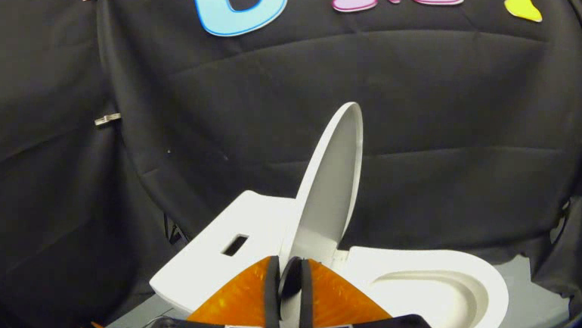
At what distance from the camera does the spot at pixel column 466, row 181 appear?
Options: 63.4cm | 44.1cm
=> 63.4cm
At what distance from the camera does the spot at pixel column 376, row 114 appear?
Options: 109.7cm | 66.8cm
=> 66.8cm
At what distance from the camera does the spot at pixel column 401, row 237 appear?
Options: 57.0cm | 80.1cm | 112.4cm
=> 80.1cm
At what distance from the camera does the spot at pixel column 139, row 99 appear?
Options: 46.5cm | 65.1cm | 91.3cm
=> 91.3cm
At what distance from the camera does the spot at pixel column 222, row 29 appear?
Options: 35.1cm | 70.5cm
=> 70.5cm
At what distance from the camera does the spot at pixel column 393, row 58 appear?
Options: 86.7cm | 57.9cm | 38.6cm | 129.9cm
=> 57.9cm
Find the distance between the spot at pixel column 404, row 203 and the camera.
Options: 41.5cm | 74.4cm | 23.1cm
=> 74.4cm
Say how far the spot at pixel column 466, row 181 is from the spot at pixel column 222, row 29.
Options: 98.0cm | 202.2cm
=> 98.0cm
